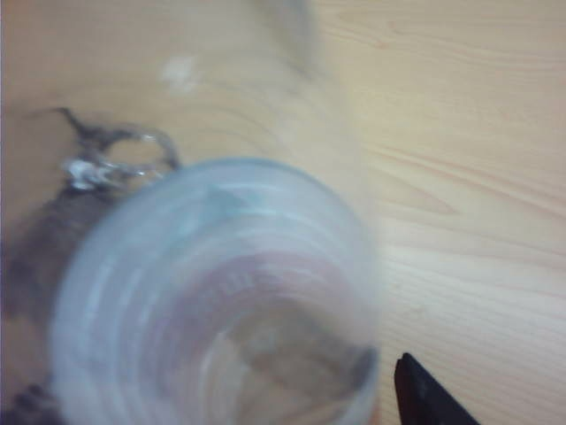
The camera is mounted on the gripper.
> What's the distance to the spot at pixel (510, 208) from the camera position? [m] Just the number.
0.218
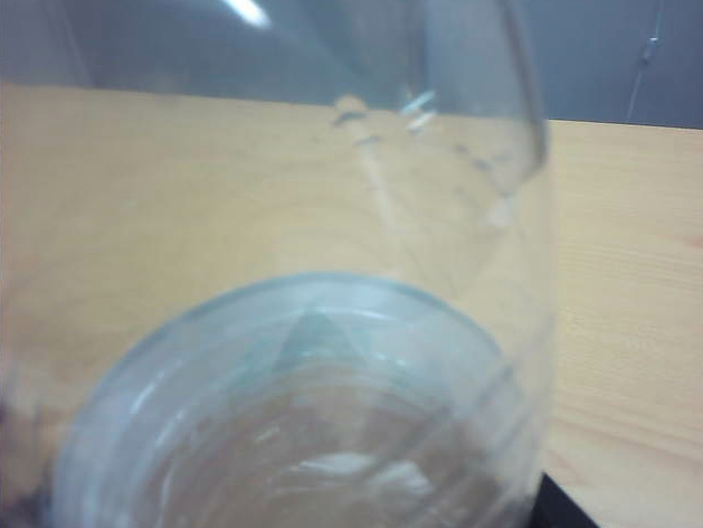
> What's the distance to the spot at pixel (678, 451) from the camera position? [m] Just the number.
0.197
